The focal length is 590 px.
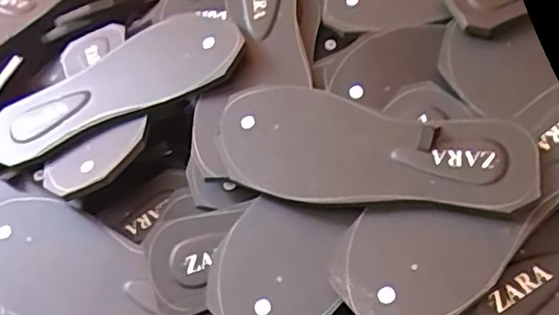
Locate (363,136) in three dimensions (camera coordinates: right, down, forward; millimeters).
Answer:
(66, -16, 463)

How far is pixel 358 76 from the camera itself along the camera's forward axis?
0.509 metres

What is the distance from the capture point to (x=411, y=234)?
41.9cm

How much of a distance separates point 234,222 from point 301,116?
101mm

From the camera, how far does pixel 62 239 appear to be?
516 mm

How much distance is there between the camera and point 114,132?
0.530m

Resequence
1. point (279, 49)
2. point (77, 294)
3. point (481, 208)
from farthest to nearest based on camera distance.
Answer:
point (279, 49)
point (77, 294)
point (481, 208)

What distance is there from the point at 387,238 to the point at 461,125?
10.3 centimetres

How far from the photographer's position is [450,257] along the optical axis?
15.86 inches

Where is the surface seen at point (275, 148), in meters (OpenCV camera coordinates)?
(-0.004, -0.007, 0.470)

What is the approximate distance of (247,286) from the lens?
1.428ft

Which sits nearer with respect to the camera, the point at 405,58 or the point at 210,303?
the point at 210,303

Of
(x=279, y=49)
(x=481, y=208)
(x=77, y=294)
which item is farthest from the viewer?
(x=279, y=49)

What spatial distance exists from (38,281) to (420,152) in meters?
0.330

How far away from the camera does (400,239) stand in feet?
1.373

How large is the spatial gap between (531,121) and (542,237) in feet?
0.285

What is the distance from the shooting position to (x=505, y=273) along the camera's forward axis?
1.317ft

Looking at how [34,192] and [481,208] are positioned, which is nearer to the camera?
[481,208]

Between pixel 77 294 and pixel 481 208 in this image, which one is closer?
pixel 481 208

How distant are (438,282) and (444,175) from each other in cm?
7.9

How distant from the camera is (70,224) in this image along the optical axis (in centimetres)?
52.4

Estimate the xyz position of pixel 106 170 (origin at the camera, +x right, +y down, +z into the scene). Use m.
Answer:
(-0.147, 0.011, 0.505)

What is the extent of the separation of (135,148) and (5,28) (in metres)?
0.314
